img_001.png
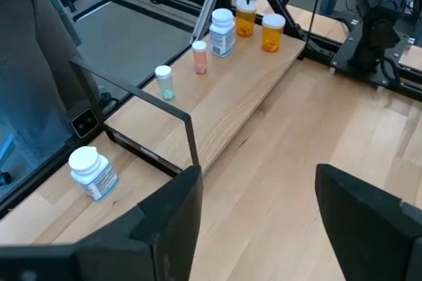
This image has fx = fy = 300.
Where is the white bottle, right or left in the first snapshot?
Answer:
left
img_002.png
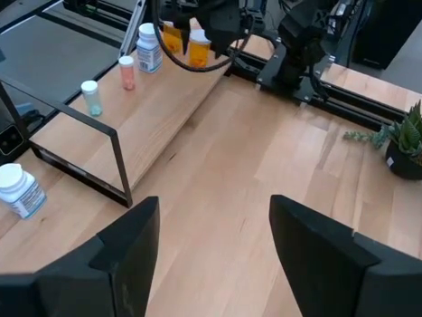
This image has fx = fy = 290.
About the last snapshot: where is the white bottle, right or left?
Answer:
left
